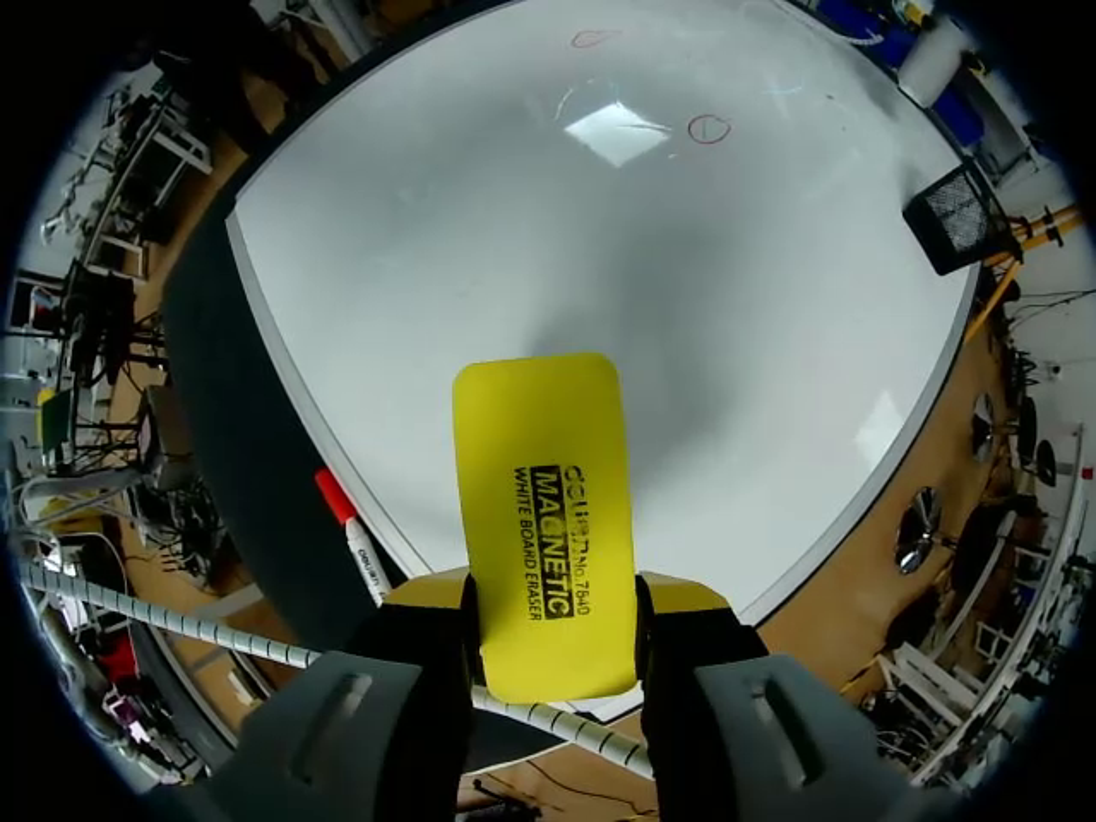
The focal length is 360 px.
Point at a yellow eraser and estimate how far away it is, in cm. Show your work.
Pixel: (545, 514)
Edge pixels: (464, 536), (630, 522)
Size in the image = sqrt((630 - 464)^2 + (536 - 522)^2) = 167 px
Real size: about 4.6 cm
Depth = focal length * real size / size in the image = 360 * 4.6 / 167 = 9.9 cm
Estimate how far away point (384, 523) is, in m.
0.196
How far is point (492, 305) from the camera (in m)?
0.192
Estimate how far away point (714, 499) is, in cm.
18.3
